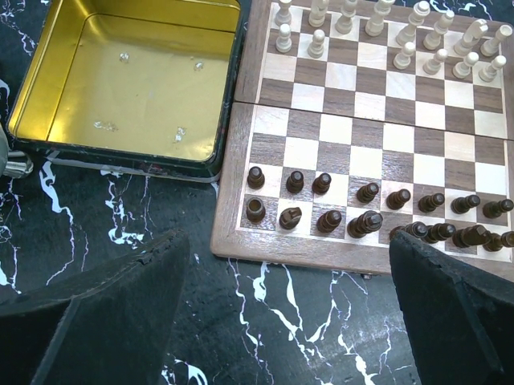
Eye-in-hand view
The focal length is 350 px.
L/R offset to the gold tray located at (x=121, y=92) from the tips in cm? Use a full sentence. The off-center distance of the gold tray located at (x=121, y=92) from the gripper centerline is 17.0 cm left.
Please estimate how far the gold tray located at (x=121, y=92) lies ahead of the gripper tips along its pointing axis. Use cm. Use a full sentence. Looking down the gripper's axis, the fingertips are behind the gold tray located at (x=121, y=92) by 21.8 cm.
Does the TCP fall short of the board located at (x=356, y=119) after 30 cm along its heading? no
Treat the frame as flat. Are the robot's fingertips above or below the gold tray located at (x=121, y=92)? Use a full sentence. In the frame, the robot's fingertips are below the gold tray located at (x=121, y=92).
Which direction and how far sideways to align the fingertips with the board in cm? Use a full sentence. The left/right displacement of the board relative to the tool tip is 6.2 cm right.
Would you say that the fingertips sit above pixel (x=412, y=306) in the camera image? Yes.
